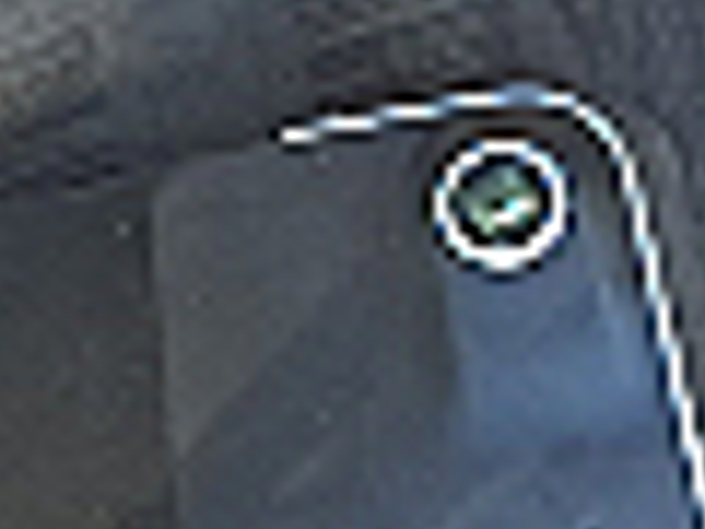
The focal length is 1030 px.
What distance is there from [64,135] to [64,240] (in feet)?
0.90

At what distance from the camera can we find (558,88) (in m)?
0.71

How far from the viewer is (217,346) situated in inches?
19.29

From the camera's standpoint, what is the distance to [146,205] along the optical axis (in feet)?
1.82

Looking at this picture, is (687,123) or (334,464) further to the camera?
(687,123)

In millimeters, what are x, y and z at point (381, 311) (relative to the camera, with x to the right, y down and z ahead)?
(12, 21, 467)

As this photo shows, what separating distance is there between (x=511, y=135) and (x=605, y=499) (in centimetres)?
15.7

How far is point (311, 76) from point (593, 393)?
1.302 feet

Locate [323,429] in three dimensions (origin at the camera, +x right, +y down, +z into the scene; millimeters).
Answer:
(-14, 74, 473)

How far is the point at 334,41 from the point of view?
0.76 metres

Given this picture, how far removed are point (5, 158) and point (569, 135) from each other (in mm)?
540

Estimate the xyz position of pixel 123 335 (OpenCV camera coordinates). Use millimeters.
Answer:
(-123, 38, 541)

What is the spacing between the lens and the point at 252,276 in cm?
48.9

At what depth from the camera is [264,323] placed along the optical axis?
1.587 ft

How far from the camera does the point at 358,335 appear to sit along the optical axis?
0.47 metres

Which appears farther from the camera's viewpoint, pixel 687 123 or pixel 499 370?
pixel 687 123

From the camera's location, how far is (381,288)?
46.8 centimetres

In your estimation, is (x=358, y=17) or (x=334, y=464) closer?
(x=334, y=464)

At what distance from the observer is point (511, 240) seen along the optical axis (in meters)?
0.45

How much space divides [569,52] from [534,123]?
282 mm

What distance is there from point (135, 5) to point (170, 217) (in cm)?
35.8
